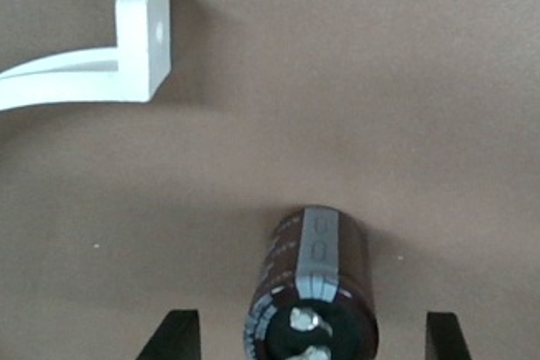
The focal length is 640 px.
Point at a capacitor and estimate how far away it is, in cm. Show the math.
Location: (310, 332)
Edge pixels: (252, 300), (372, 300)
Size in pixels = 372 - 252 = 120 px
Actual size ≈ 2.6 cm
Depth = focal length · actual size / size in pixels = 640 · 2.6 / 120 = 13.9 cm
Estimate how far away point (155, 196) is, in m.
0.18
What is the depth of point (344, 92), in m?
0.17
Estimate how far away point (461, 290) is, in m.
0.19
